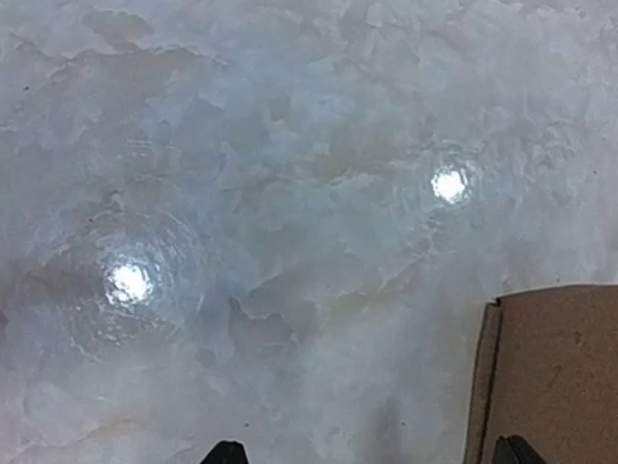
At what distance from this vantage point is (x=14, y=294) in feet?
0.539

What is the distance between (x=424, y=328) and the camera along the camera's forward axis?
0.645 ft

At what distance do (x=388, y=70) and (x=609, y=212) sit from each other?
129 millimetres

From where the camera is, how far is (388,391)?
189mm

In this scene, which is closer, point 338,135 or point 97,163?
point 97,163

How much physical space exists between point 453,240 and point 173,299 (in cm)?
10.9

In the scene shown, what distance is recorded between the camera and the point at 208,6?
0.648 feet

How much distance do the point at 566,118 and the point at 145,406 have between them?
0.223m

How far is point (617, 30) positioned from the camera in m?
0.254

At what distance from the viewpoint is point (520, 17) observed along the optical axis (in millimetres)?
235

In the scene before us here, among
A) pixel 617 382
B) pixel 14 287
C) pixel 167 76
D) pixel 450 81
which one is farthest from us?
pixel 450 81

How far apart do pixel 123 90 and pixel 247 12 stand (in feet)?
0.195

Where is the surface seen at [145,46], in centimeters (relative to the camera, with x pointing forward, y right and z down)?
(18.9, -6.4, -7.0)

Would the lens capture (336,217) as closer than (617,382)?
No

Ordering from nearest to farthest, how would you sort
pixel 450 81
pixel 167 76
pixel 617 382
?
pixel 617 382 → pixel 167 76 → pixel 450 81

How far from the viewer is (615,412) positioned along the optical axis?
108mm

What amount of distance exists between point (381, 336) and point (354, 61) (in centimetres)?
11.0

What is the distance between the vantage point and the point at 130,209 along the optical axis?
0.586 ft

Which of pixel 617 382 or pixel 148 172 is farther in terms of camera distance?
pixel 148 172

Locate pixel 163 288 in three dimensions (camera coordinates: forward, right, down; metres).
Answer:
(0.177, -0.050, 0.020)

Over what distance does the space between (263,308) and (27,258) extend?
0.282 ft

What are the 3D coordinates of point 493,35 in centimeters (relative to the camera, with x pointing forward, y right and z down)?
(22.9, 8.7, -9.4)

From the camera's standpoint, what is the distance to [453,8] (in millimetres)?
226
